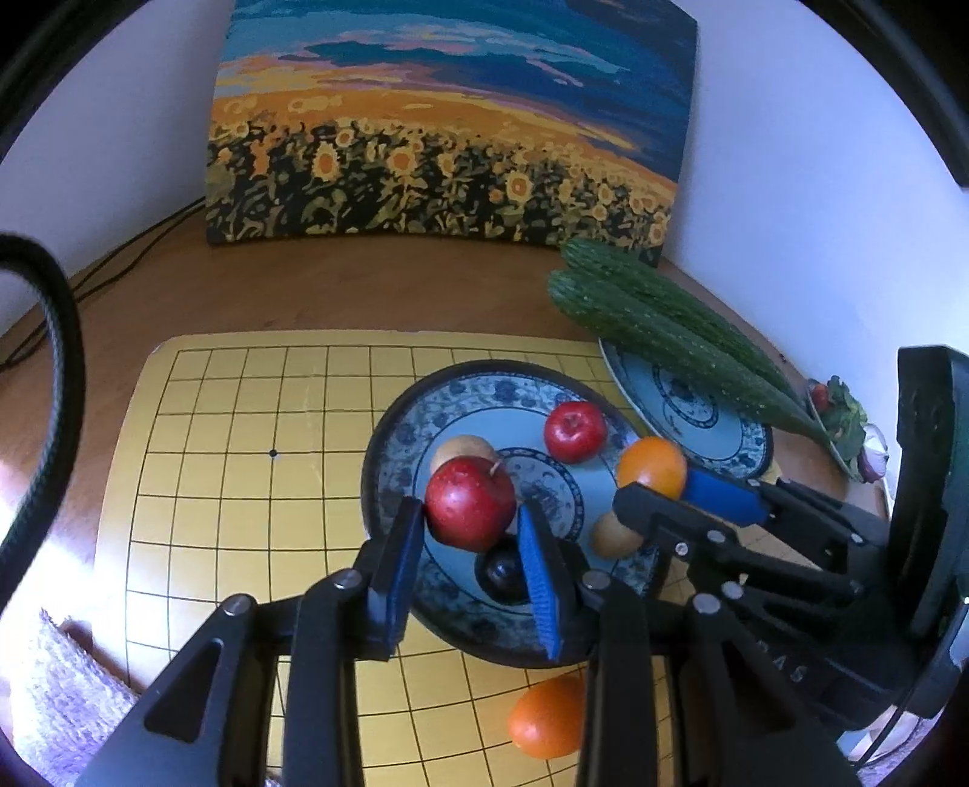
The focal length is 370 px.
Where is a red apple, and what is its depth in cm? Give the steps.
Position in the image: (469, 502)
Edge pixels: (457, 549), (482, 457)
Apparent size = sqrt((482 - 457)^2 + (549 - 457)^2) = 95 px
True size ≈ 3.0 cm
Distance from the camera = focal length * true size / apparent size = 370 * 3.0 / 95 = 11.7 cm
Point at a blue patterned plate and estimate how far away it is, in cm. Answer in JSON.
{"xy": [393, 436], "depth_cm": 15.6}
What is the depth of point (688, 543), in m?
0.10
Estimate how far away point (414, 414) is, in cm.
16.7
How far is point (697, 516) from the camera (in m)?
0.11
